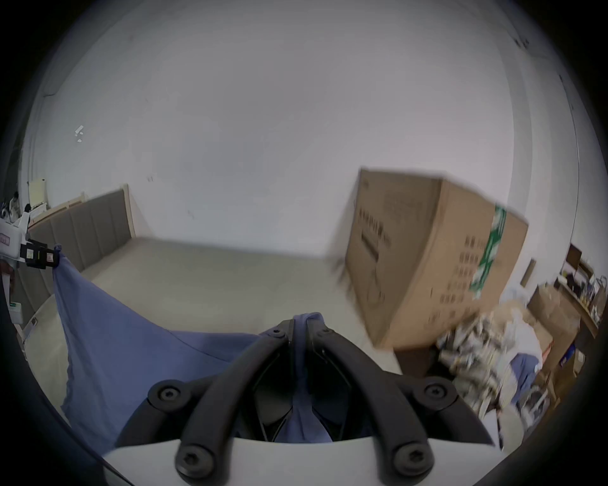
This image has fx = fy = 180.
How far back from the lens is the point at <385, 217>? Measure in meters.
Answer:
0.536
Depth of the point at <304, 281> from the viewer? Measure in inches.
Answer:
30.9
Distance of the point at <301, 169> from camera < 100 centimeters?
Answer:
Yes
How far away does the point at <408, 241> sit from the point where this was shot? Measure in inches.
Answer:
15.5
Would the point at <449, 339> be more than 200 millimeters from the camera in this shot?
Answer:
Yes
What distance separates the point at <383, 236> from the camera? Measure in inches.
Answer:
21.4
